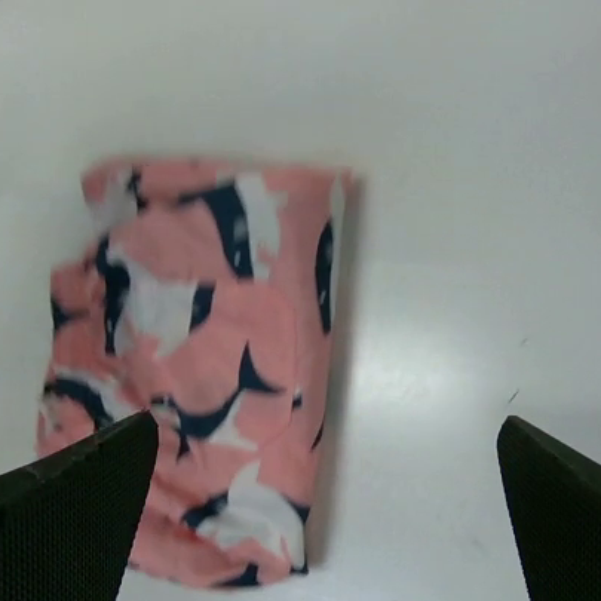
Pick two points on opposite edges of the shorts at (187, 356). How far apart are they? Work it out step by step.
Physical size ≈ 31.0 cm
Endpoints: (160, 577), (212, 159)
Size in the image = √((212 - 160)² + (577 - 159)²) = 421 px
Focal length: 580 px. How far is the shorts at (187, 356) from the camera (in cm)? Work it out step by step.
Depth = focal length · physical size / size in the image = 580 · 31.0 / 421 = 42.7 cm
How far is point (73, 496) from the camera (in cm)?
10.4
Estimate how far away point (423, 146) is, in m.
0.398
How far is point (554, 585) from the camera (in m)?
0.108
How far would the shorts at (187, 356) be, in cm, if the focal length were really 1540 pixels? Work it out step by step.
Depth = focal length · physical size / size in the image = 1540 · 31.0 / 421 = 113.4 cm
